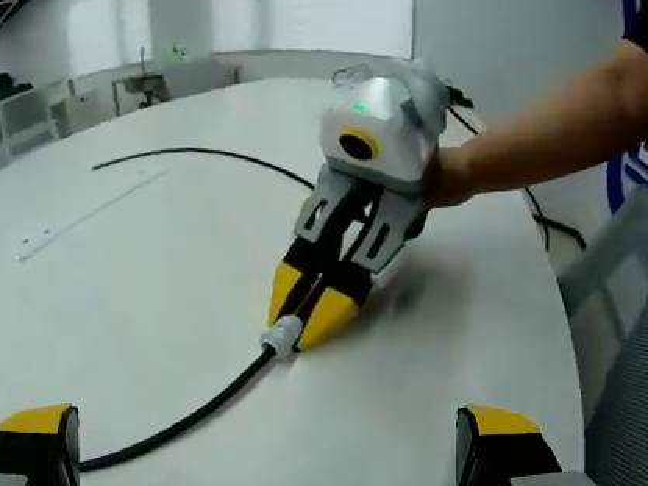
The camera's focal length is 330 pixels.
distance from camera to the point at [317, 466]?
~6.0in.
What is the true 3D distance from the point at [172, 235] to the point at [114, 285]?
~3.7in.
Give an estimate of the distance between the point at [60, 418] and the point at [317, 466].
~5.3in.
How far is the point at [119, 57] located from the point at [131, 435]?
~149.8in.
